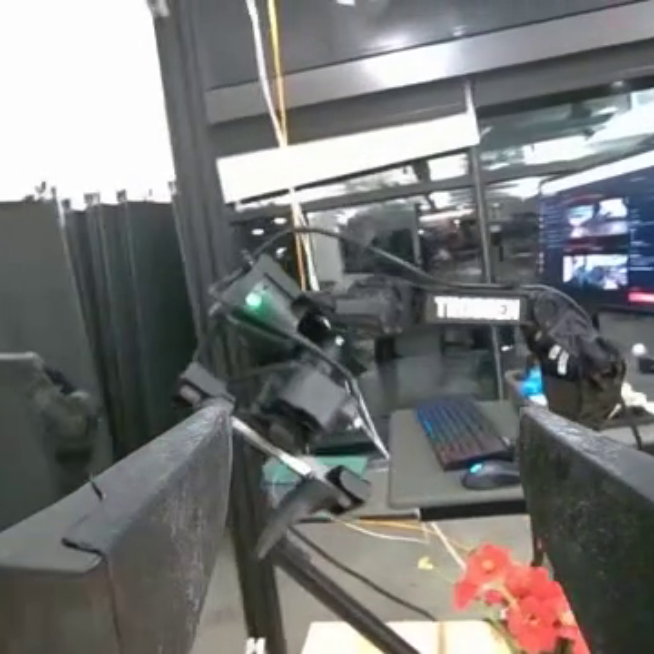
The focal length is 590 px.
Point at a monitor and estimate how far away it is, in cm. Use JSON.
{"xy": [613, 206], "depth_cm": 119.8}
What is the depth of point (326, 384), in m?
0.459
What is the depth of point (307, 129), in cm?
344.0
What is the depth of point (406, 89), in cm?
328.9
